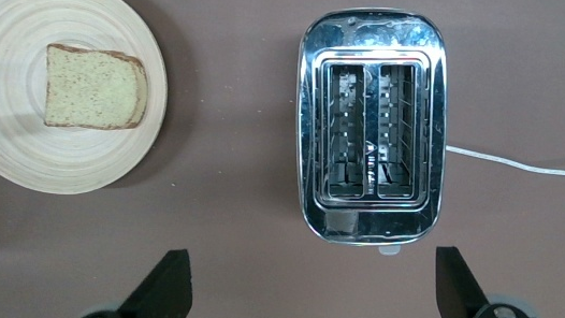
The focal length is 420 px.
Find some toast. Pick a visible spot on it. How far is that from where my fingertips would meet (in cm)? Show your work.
Where the fingertips would meet: at (313, 255), depth ≈ 16.4 cm
Toast: at (95, 87), depth ≈ 58.4 cm
Forward = object depth − fingertip depth = 58.4 − 16.4 = 42.0 cm
Right of the fingertips ≈ -33.7 cm
Down from the fingertips ≈ -8.3 cm
Straight-line distance = √(forward² + right² + down²) = √(42.0² + (-33.7)² + (-8.3)²) = 54.5 cm
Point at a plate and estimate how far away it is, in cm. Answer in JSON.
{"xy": [38, 156], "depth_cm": 60.1}
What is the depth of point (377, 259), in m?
0.629
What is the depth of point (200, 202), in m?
0.626
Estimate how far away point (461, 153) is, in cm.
61.2
